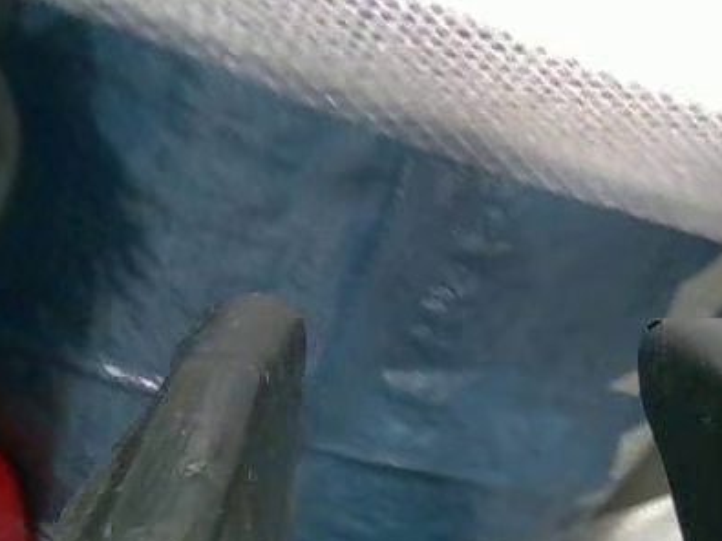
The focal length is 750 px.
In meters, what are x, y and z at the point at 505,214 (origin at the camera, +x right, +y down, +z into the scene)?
(0.069, -0.027, 0.351)

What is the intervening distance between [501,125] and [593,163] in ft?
0.162

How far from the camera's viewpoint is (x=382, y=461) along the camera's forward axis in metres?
0.447

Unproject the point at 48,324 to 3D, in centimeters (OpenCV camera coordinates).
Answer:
(-16.3, 2.8, 39.7)

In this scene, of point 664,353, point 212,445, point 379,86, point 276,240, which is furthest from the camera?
point 276,240

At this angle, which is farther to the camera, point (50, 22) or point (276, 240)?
point (276, 240)

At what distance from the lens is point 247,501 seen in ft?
0.220

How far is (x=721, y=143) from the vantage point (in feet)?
1.019

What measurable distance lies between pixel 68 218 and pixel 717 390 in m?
0.335

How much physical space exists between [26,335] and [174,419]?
37.1 cm

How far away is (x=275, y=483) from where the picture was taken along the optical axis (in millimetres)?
77

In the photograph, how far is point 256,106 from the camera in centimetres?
31.5

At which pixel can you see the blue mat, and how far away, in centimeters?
[423, 297], 38.2 centimeters

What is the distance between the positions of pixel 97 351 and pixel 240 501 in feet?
1.197

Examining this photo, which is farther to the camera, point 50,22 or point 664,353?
point 50,22

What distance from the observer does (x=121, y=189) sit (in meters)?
0.348

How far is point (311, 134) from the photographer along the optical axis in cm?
32.1

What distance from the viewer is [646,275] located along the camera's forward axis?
1.279 feet
